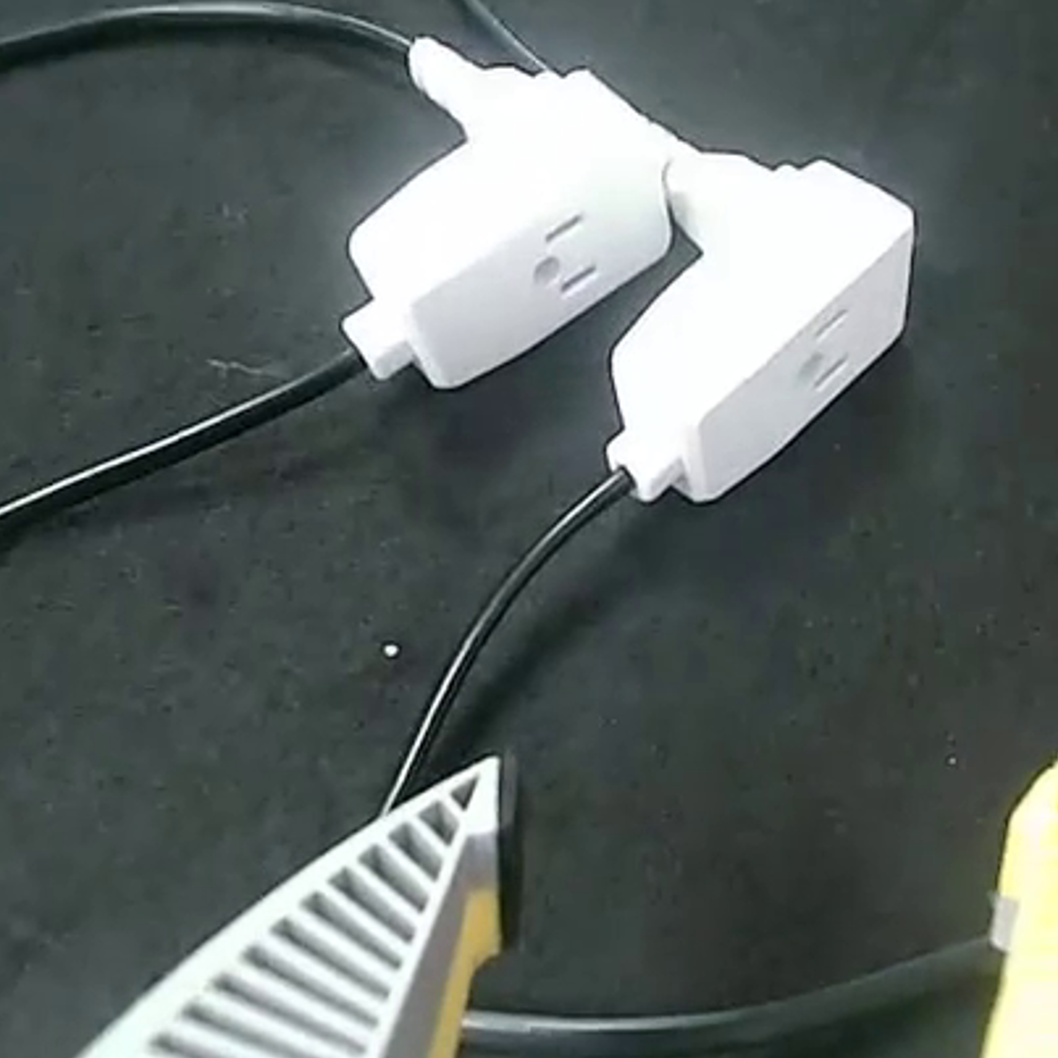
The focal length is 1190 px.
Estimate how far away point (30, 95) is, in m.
0.234
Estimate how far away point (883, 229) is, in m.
0.178
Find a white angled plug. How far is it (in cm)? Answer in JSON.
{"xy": [788, 308], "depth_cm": 17.4}
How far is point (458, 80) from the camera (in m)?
0.210
